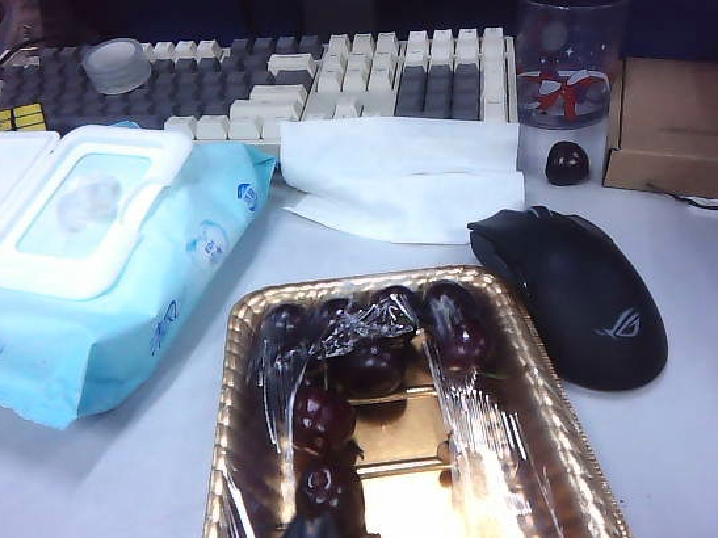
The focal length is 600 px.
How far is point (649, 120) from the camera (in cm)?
41.5
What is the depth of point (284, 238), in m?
0.378
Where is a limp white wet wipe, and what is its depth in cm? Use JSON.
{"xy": [401, 175], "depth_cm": 38.3}
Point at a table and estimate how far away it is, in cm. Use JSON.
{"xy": [97, 505], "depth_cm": 24.0}
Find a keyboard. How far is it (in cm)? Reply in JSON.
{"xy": [335, 71], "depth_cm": 45.2}
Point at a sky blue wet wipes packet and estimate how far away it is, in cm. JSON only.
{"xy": [137, 312], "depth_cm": 27.1}
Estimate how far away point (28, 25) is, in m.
0.547
